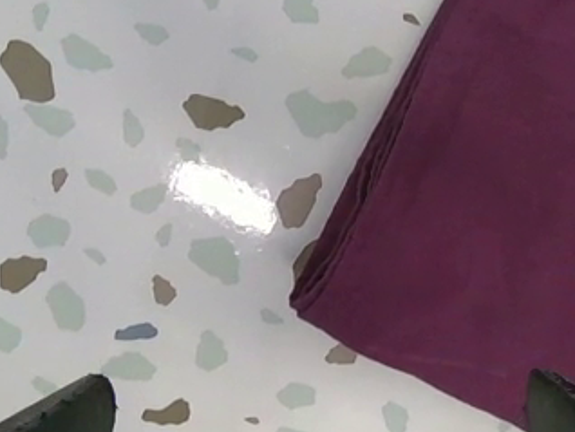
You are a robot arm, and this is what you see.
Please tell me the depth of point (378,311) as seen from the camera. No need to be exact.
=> Its depth is about 24 cm.
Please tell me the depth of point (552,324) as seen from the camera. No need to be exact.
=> Its depth is about 23 cm.
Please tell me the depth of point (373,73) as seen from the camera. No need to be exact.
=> Its depth is about 22 cm.
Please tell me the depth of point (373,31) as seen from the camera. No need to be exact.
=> Its depth is about 22 cm.
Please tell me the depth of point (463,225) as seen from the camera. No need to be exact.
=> Its depth is about 23 cm.
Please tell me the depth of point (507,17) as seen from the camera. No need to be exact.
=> Its depth is about 21 cm.
